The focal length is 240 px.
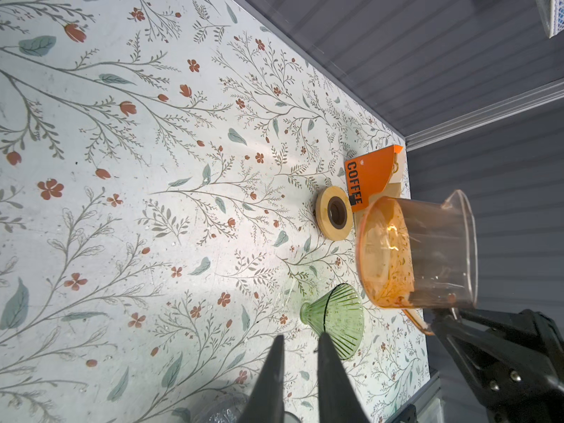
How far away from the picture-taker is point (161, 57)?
1.003 ft

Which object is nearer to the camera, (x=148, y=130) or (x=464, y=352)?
(x=464, y=352)

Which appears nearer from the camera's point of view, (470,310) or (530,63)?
(470,310)

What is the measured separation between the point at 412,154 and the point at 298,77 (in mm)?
589

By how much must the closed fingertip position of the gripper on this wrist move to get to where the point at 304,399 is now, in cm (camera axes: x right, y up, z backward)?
(3.0, -22.1, -27.2)

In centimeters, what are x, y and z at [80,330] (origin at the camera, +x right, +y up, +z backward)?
(-17.6, -9.8, -22.5)

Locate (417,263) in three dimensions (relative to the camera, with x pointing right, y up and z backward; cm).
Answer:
(11.4, -4.0, -19.0)

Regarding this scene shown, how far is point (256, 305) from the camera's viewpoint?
0.338 meters

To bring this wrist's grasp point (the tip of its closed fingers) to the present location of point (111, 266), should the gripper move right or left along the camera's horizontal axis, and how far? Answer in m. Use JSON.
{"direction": "left", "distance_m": 0.171}

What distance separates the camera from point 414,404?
57.9cm

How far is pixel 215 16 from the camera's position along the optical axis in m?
0.365

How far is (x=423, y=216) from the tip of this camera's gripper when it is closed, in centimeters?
16.2

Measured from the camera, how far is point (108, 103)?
0.263 meters

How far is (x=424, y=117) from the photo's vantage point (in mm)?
737

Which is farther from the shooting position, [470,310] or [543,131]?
[543,131]

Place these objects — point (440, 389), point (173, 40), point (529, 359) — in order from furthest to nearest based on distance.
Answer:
point (440, 389) → point (173, 40) → point (529, 359)

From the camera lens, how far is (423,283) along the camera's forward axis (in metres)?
0.191

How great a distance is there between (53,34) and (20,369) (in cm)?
27.5

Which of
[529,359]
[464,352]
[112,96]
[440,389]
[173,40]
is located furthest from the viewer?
[440,389]

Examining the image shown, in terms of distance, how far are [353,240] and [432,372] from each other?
1.750 ft

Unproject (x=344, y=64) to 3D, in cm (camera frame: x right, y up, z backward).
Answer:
(15.1, 33.0, -55.9)

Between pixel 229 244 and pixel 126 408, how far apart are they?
0.580 feet

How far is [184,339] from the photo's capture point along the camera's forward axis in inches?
10.84

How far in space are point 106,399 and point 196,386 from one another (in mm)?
83

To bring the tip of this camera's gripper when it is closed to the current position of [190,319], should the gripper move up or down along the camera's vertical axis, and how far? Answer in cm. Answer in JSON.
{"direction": "down", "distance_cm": 6.5}

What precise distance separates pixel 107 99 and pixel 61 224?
0.126 metres

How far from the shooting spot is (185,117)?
313 millimetres
